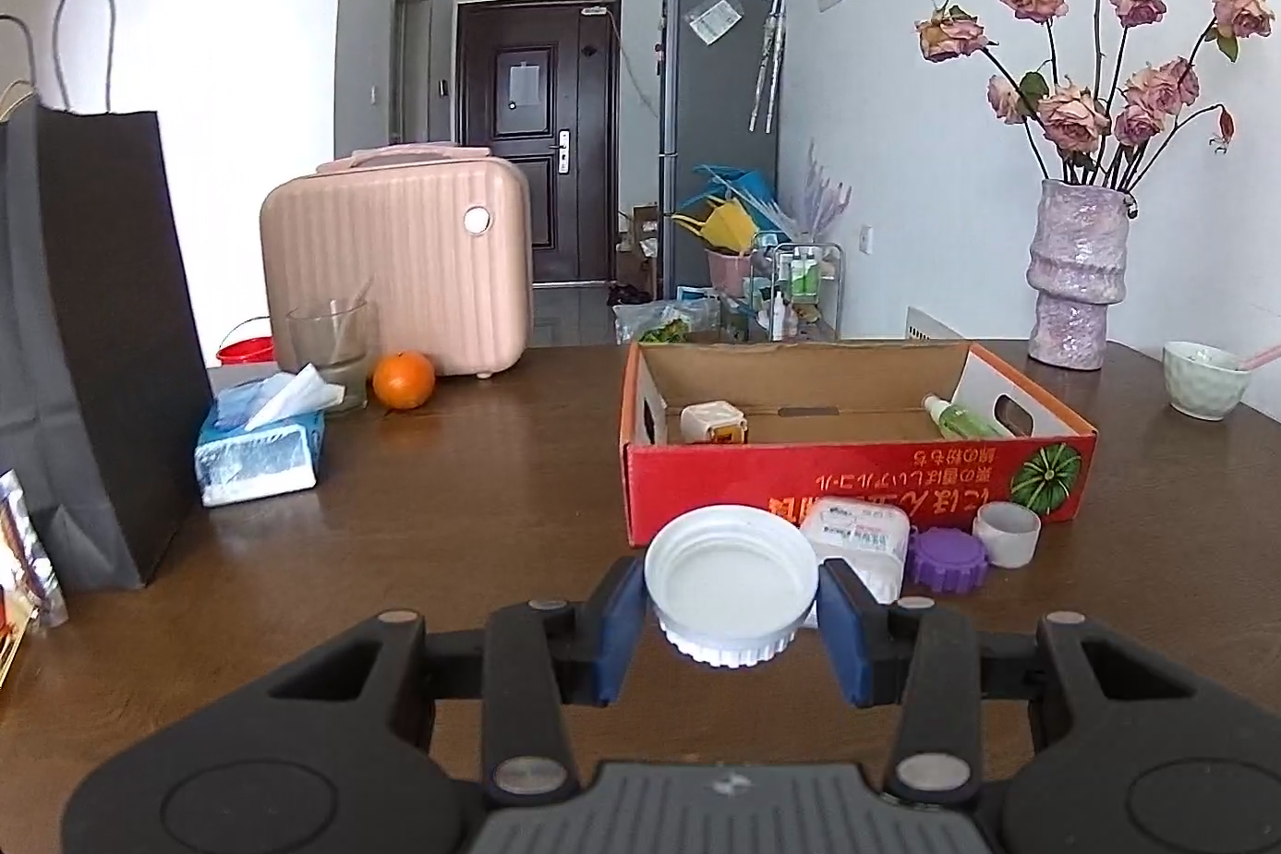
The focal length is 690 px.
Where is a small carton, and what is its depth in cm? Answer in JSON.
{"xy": [714, 424], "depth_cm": 54.3}
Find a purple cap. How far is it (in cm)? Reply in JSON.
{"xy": [948, 562], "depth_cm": 39.1}
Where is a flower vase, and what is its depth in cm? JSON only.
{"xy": [1077, 276], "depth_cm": 78.0}
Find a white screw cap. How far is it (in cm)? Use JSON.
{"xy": [731, 583], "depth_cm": 13.8}
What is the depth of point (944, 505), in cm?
44.4
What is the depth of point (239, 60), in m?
2.092
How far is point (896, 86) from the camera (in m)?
1.822
